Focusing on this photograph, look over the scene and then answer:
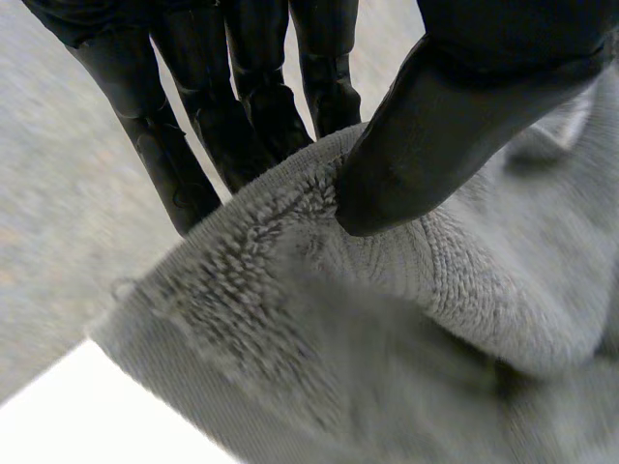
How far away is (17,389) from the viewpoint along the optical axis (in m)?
0.55

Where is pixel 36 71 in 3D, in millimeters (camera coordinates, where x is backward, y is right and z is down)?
(-506, -369, -221)

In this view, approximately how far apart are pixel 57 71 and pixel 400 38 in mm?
706

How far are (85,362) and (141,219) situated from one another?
22.7cm

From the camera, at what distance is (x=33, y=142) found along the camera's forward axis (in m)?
0.52

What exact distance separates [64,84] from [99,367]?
1.302ft

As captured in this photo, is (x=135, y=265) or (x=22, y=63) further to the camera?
(x=135, y=265)

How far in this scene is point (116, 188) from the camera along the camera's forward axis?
1.924 ft

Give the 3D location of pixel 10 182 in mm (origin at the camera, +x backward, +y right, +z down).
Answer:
(-510, -407, -72)

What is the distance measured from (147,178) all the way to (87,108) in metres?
0.13

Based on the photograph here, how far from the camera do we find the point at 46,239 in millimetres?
544

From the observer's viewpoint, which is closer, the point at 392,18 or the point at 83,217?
the point at 83,217

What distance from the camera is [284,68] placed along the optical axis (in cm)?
71.3

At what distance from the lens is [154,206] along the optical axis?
2.048 ft

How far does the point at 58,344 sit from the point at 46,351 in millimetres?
17

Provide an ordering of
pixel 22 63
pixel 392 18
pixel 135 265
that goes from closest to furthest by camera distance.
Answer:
pixel 22 63 → pixel 135 265 → pixel 392 18

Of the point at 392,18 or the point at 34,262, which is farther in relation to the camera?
the point at 392,18

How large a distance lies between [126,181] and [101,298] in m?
0.19

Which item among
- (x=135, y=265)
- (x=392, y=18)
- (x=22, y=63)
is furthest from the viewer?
(x=392, y=18)

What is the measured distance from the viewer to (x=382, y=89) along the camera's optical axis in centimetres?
87.2

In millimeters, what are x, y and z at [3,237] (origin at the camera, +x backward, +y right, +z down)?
(-515, -420, 3)

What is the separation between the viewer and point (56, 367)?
0.56m

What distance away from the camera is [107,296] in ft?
1.98
